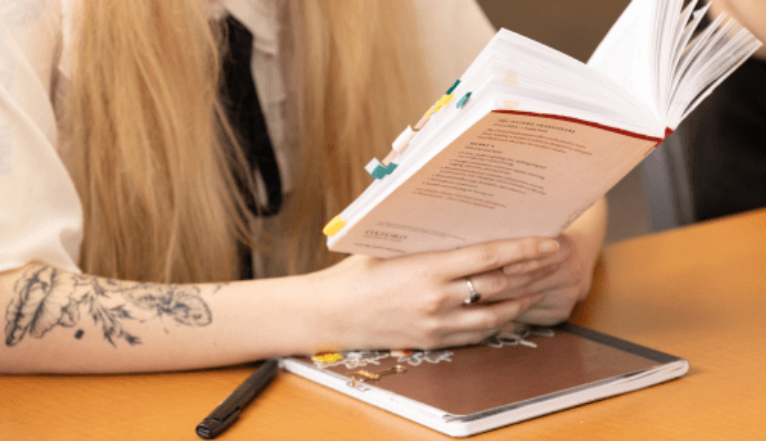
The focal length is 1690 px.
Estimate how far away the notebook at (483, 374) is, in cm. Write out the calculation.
Endpoints: (280, 361), (687, 369)
Physical size ≈ 26.9 cm
Size in pixels = √((687 − 280)² + (369 − 361)²) = 407 px
Distance from the camera = focal length × physical size / size in pixels = 1690 × 26.9 / 407 = 111.7 cm
